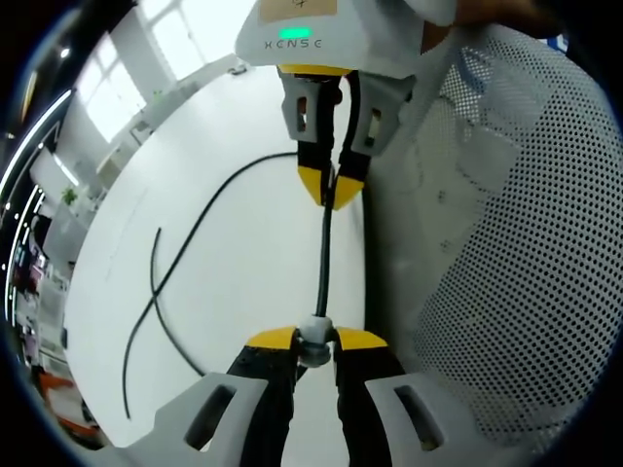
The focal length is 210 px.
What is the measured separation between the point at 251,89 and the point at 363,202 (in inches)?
28.93

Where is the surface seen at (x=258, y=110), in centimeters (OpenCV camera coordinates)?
(-15.5, -34.5, 47.5)

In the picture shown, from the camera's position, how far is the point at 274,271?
0.220 meters

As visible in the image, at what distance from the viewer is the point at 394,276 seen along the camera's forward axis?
0.197 m

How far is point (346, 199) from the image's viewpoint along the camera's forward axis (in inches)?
6.19

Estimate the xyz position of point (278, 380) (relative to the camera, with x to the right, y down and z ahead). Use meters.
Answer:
(-0.014, 0.054, 0.063)

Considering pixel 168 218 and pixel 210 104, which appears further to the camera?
pixel 210 104

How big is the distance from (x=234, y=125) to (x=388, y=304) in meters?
0.533

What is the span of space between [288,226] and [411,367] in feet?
0.676

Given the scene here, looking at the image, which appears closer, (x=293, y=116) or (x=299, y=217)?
(x=293, y=116)

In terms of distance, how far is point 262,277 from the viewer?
0.219m

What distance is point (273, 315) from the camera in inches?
7.68

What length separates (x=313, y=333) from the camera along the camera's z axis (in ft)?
0.347

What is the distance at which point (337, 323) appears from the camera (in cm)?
17.8

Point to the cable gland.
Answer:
(314, 328)

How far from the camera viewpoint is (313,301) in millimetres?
194

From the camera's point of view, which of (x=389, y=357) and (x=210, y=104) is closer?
(x=389, y=357)

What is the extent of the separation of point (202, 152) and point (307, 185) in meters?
0.412
